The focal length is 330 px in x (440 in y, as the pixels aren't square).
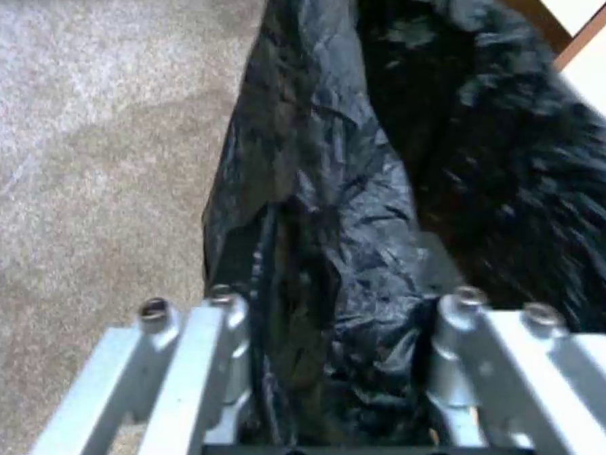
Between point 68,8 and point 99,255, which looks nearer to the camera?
point 99,255

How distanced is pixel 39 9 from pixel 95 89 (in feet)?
0.351

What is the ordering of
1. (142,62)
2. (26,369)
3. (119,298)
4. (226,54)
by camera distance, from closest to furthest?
(26,369) → (119,298) → (142,62) → (226,54)

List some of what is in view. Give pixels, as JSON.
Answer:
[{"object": "black bag", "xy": [379, 163]}]

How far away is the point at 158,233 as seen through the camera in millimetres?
350

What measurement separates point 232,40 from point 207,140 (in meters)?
0.186

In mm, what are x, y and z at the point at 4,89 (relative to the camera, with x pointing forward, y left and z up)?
(333, 308, 107)

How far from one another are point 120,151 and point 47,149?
0.067m

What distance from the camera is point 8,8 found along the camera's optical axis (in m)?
0.373

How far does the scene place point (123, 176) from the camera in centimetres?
35.7

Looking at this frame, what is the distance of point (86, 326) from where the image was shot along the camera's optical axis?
0.284 metres

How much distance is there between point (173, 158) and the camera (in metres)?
0.398

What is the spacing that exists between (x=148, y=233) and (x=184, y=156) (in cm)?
9.6

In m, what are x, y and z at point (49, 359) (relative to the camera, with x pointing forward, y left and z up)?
(0.262, 0.207, -0.081)

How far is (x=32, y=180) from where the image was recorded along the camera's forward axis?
31.0cm

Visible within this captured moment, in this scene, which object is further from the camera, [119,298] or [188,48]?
[188,48]

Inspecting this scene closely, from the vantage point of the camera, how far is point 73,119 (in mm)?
355

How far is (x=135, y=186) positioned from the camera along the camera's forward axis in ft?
1.178
